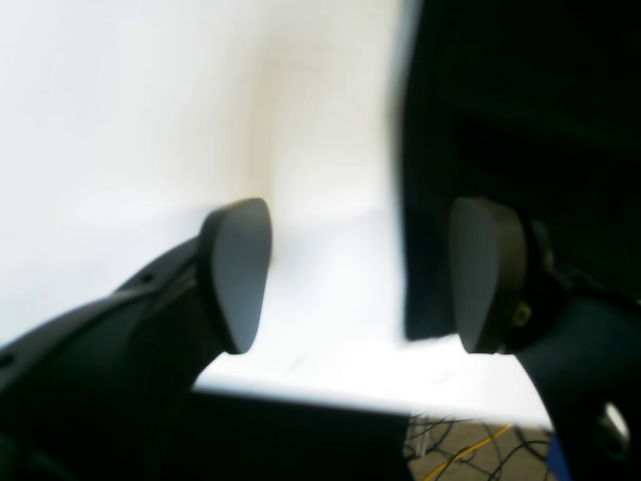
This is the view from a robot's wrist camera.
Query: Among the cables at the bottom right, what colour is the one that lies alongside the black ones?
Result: Yellow
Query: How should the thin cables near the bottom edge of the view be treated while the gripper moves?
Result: Keep the gripper clear of them so that they do not become snagged.
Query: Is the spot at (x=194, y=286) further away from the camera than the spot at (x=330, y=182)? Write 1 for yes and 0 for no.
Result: 0
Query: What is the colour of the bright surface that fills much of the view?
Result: White
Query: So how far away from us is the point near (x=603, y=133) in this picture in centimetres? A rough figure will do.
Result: 13cm
